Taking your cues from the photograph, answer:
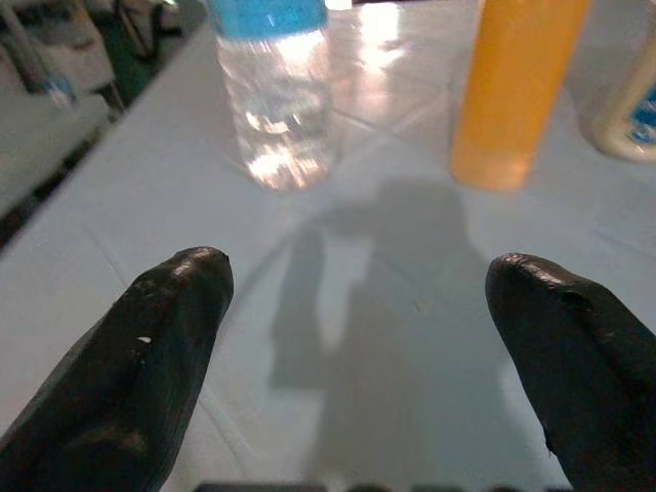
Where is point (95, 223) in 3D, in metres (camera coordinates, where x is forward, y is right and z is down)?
(0.255, -0.147, -0.013)

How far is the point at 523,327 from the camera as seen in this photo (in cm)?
8.7

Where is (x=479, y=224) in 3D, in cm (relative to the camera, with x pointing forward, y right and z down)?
(24.1, 8.4, -1.2)

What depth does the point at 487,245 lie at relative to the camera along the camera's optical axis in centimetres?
22.9

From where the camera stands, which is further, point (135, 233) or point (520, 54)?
point (135, 233)

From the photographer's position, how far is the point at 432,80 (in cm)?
40.5

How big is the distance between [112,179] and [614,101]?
13.72 inches

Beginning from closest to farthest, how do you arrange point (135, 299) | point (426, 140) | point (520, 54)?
point (135, 299), point (520, 54), point (426, 140)

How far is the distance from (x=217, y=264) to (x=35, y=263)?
0.195m

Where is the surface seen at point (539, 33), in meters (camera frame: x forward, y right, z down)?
(0.201, 0.100, -0.103)

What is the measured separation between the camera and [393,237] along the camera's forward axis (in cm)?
23.7

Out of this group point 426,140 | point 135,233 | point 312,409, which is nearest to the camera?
point 312,409

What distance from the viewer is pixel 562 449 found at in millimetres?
75

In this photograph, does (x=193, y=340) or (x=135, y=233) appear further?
(x=135, y=233)

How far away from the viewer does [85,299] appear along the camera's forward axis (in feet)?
0.687

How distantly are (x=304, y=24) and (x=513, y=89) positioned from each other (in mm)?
114

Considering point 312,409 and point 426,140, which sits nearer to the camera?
point 312,409

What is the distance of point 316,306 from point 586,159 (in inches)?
8.82

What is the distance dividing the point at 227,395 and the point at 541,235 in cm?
18.5

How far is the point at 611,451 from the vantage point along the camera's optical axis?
0.206ft

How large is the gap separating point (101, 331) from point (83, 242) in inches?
8.21

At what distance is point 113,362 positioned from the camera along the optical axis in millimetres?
61

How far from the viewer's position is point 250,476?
0.147 m
